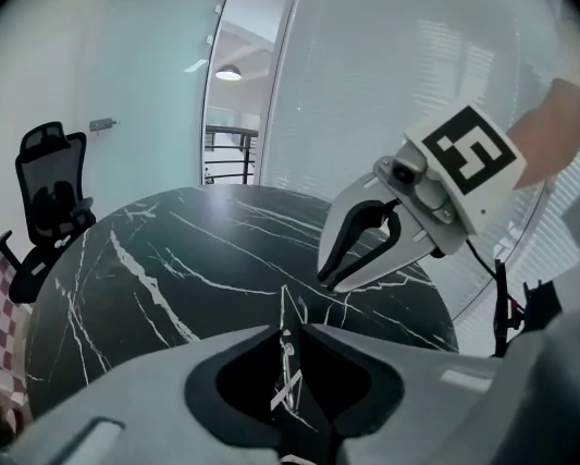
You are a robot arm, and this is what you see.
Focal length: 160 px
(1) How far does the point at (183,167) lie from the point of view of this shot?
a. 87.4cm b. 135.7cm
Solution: b. 135.7cm
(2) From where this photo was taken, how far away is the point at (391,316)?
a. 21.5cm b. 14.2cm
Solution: a. 21.5cm
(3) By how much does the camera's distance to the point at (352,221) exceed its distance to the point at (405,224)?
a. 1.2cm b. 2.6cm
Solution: b. 2.6cm
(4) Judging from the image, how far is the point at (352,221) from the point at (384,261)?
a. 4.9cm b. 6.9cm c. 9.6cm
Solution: a. 4.9cm
